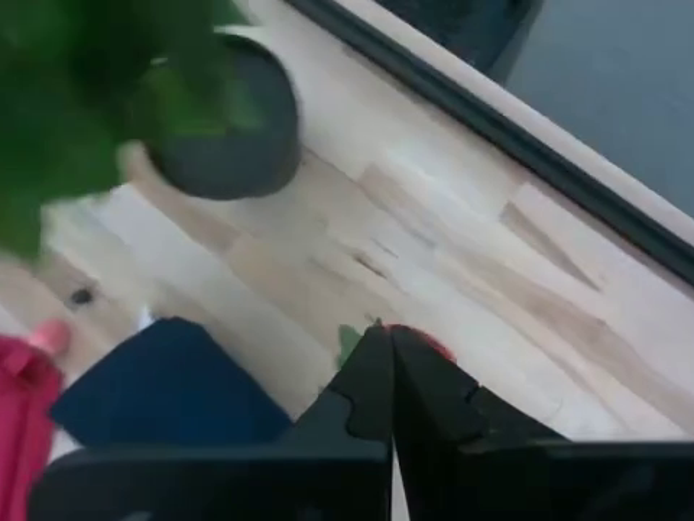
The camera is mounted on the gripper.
Work out whether point (219, 294) or point (171, 356) is the more distant one.
Answer:
point (219, 294)
I'd like the distance from the camera to point (331, 60). Report lengths in cm. Leave out the unit.
Answer:
42.4
Determine the distance from point (331, 60) to point (255, 216). Report lengths in cm. Leave out the unit.
Answer:
15.7
